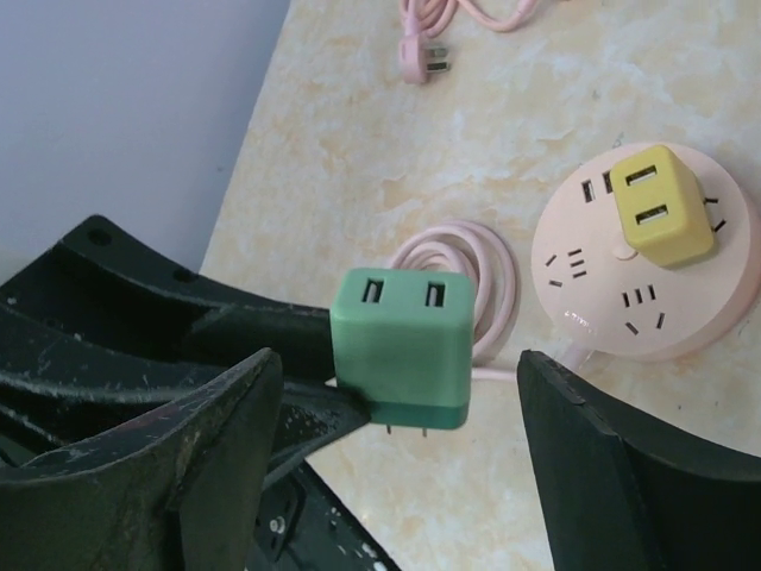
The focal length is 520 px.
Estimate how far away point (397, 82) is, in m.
0.454
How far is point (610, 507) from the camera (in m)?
0.084
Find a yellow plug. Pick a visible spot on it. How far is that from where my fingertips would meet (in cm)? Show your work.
Where the fingertips would meet: at (403, 360), depth ≈ 14.9 cm
Yellow plug: at (656, 189), depth ≈ 20.3 cm
Forward = object depth − fingertip depth = 20.3 − 14.9 = 5.4 cm
Right of the fingertips ≈ 9.9 cm
Down from the fingertips ≈ -6.0 cm
Straight-line distance = √(forward² + right² + down²) = √(5.4² + 9.9² + (-6.0)²) = 12.8 cm
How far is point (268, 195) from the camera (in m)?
0.584
